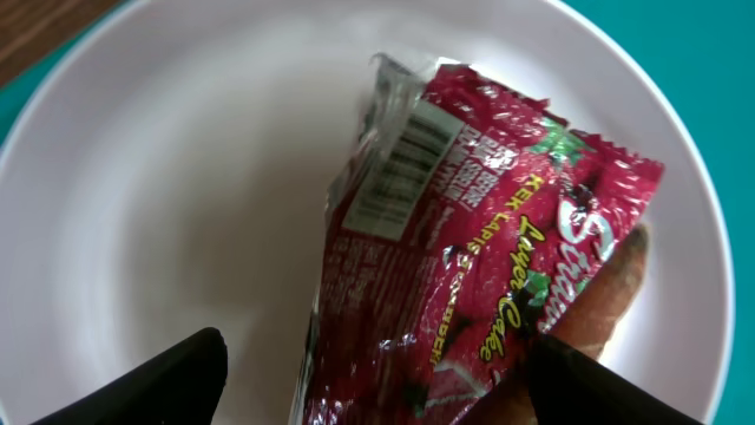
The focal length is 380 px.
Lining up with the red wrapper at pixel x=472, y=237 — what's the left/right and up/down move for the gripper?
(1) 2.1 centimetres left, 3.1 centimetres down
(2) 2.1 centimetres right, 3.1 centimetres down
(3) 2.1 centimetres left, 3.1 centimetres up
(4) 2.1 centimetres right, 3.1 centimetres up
(4)
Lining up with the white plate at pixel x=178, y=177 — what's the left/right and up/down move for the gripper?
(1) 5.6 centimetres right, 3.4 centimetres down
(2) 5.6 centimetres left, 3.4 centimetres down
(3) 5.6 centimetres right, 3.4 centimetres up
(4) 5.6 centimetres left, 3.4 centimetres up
(4)
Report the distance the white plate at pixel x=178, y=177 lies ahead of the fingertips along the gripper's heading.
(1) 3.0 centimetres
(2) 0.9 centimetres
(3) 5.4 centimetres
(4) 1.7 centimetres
(1)
